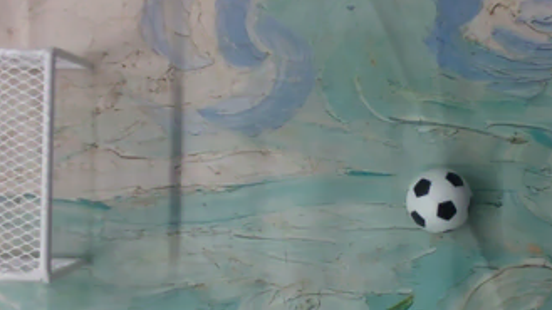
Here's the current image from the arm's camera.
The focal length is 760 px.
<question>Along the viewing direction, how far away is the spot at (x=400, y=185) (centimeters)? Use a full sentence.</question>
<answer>The spot at (x=400, y=185) lies at roughly 42 centimetres from the camera.</answer>
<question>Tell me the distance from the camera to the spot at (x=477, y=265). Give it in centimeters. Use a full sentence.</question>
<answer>The spot at (x=477, y=265) sits 42 centimetres from the camera.</answer>
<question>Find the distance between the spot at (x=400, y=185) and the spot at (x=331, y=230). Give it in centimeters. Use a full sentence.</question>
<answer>The segment joining the spot at (x=400, y=185) and the spot at (x=331, y=230) has a length of 5 centimetres.</answer>
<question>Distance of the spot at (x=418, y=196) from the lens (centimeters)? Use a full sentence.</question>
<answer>Along the camera's viewing axis, the spot at (x=418, y=196) is 39 centimetres out.</answer>
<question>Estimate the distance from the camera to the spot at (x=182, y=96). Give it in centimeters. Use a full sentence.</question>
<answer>The spot at (x=182, y=96) lies at roughly 43 centimetres from the camera.</answer>
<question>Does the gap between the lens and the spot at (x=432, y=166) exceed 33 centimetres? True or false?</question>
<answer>True</answer>
